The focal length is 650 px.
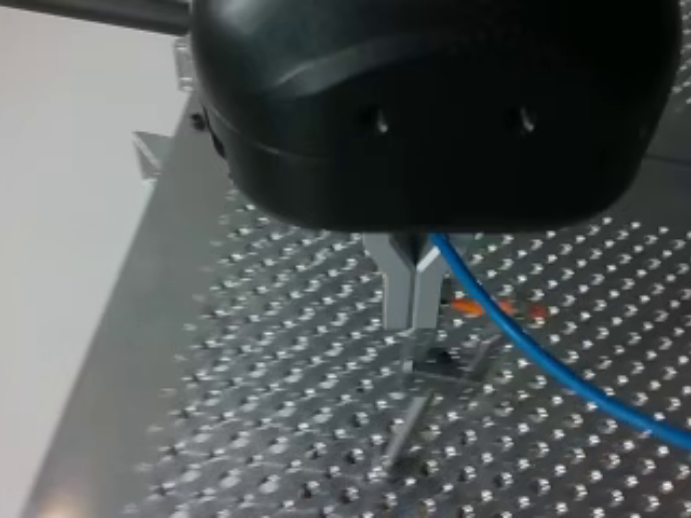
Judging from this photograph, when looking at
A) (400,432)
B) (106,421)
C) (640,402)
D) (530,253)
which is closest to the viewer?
(400,432)

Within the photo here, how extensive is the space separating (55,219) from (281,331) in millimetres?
177

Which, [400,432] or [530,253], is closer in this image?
[400,432]

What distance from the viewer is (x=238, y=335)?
1.234 feet

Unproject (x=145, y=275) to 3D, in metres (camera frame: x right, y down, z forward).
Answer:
(-0.118, 0.010, 0.392)

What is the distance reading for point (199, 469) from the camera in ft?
1.090

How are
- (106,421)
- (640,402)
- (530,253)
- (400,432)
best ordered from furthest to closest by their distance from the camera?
(530,253) > (640,402) > (106,421) > (400,432)

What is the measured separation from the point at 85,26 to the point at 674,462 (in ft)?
1.783

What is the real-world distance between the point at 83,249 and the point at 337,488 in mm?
225

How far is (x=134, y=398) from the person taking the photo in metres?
0.350

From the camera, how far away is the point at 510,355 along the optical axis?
0.386 metres

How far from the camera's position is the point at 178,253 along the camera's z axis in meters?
0.403

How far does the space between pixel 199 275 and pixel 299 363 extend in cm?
8.3

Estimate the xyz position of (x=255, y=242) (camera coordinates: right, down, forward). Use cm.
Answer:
(-5.6, -1.0, 41.3)

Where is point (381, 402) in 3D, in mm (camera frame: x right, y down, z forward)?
(20, 80, 363)

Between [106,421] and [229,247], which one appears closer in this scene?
[106,421]

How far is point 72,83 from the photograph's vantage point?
1.696 feet

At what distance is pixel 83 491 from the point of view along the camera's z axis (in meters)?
0.321

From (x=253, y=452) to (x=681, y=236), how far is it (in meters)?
0.322

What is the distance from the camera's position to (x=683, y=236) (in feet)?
1.474

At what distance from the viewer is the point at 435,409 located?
0.362 m

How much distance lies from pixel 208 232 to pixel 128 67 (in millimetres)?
202
